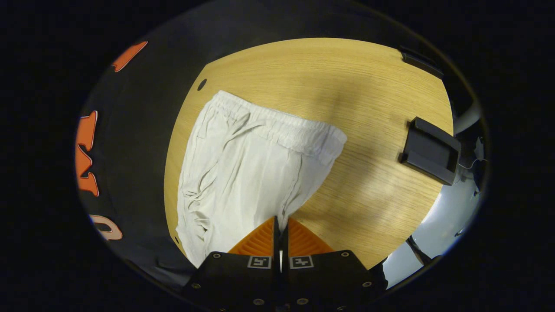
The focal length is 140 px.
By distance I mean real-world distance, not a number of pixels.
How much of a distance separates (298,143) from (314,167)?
0.04m

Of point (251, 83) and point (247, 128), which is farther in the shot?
point (251, 83)

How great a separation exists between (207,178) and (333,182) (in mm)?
227

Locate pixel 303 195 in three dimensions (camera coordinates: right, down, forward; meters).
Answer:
(0.028, 0.046, 0.149)

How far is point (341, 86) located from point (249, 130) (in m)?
0.15

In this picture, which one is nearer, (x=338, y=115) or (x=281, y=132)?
(x=338, y=115)

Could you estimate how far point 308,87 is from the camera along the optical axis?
0.575 ft

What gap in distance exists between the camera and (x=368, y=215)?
0.12 m

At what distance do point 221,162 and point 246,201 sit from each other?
3.19 inches

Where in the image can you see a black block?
(431, 149)

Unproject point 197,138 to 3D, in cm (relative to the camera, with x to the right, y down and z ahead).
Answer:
(-18.9, -5.5, 28.3)

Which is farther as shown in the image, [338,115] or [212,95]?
[212,95]

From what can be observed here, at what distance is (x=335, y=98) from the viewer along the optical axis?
0.506ft

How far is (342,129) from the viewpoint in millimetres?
148

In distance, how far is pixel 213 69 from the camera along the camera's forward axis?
0.36 meters

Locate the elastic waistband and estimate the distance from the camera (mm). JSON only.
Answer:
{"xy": [281, 125], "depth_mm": 177}

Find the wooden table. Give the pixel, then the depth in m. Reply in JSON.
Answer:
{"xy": [347, 86], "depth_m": 0.146}

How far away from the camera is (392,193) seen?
110mm

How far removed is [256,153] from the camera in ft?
0.62

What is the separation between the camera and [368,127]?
13.1 cm
